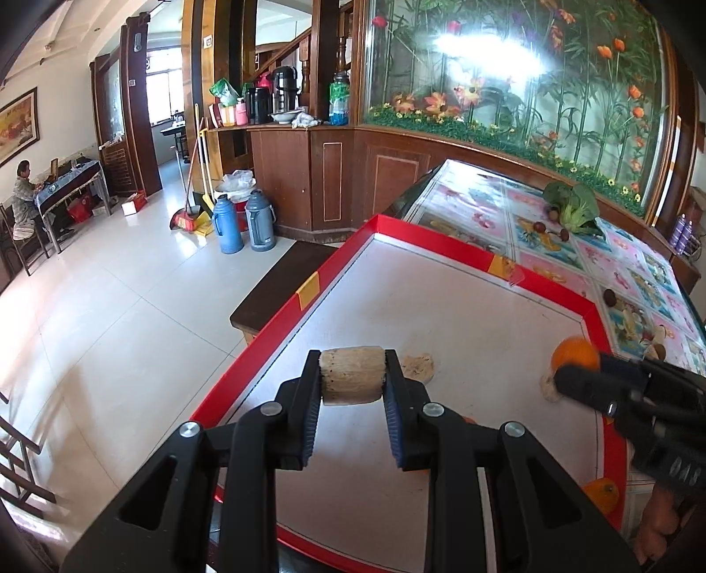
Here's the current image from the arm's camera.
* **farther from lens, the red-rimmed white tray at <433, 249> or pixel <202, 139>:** pixel <202, 139>
